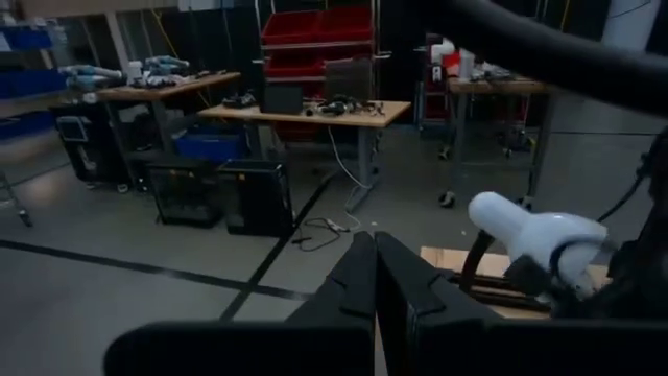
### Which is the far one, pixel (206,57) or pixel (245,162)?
Pixel (206,57).

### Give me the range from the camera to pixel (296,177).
Around 3.61 metres.

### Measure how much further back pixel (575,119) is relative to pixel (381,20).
Around 1.18 metres.

